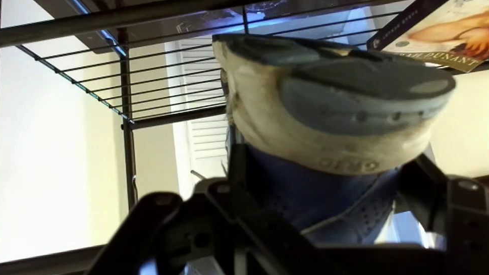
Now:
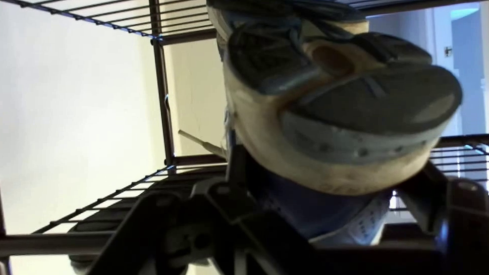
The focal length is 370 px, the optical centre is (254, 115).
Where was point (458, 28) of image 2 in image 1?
hidden
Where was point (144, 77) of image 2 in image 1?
[88, 190]
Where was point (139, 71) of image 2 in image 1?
[85, 182]
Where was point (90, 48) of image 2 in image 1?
[39, 153]
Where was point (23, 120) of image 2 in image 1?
out of view
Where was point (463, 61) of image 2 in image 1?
hidden
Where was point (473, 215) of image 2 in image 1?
on the gripper
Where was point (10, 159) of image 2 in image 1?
out of view
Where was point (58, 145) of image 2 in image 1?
out of view
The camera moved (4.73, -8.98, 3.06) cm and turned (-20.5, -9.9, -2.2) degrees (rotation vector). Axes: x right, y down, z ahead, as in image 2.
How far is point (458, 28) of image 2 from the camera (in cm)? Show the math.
Match in image 1: hidden, so can't triangulate
Depth ≈ 227.3 cm
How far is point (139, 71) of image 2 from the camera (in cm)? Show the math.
Match in image 1: (85, 182)
Lens distortion: small
Corrected for the turn = (85, 182) rotated by (20.5, 9.9, 2.2) degrees = (158, 43)
Disparity in y = 43 - 71 = -28 px
Pixels from centre = 43 - 115 = -72 px
Depth = (focal length * move down - pixels from centre * move ahead) / disparity = (370 * (-8.98) - (-72) * 3.06) / (-28) = (-3322.6 - (-220.32)) / (-28) = -3102.28 / (-28) = 110.8 cm
